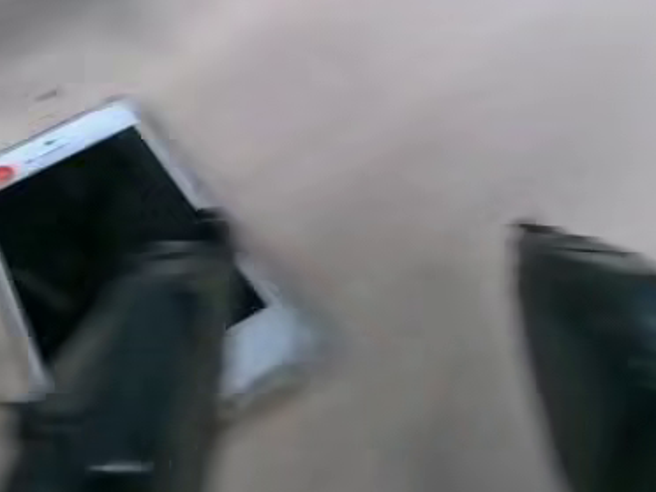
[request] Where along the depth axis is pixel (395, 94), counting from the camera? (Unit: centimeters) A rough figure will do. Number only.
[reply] 21
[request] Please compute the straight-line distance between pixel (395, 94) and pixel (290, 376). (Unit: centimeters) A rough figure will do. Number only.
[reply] 10
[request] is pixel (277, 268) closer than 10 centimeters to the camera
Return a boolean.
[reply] False
